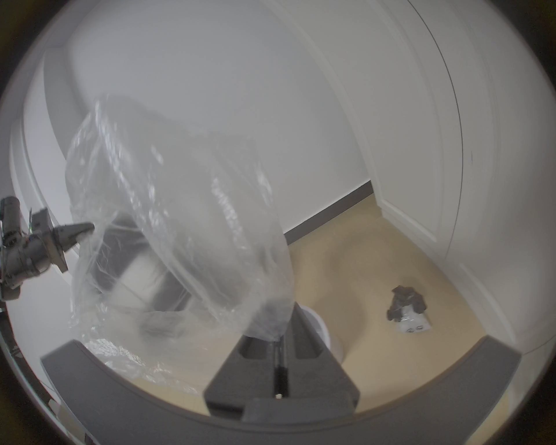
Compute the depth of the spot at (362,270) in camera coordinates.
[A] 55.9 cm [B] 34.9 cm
[A] 55.9 cm

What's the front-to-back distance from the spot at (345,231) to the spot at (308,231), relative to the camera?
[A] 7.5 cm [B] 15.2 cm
[B] 15.2 cm

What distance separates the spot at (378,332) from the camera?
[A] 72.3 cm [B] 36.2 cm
[B] 36.2 cm

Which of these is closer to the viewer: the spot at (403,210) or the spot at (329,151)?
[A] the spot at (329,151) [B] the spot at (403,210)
[B] the spot at (403,210)

